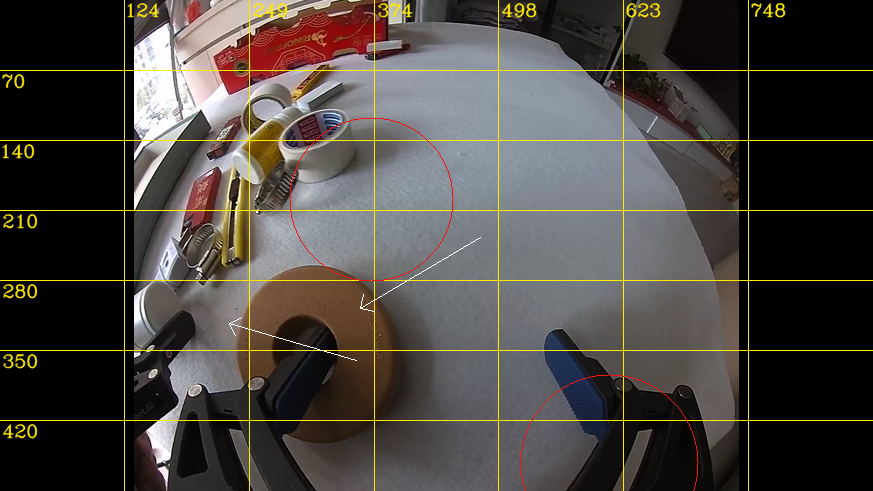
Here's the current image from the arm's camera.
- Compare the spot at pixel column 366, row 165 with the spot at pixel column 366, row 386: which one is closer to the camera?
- The spot at pixel column 366, row 386.
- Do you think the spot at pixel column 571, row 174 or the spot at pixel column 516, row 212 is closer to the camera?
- The spot at pixel column 516, row 212.
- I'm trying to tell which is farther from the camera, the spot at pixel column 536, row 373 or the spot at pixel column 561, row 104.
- The spot at pixel column 561, row 104.
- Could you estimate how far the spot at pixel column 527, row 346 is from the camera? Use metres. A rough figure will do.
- 0.11 m.
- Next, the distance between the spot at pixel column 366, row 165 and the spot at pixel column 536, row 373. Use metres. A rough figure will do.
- 0.16 m.
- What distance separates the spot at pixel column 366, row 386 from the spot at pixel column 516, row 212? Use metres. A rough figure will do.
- 0.13 m.
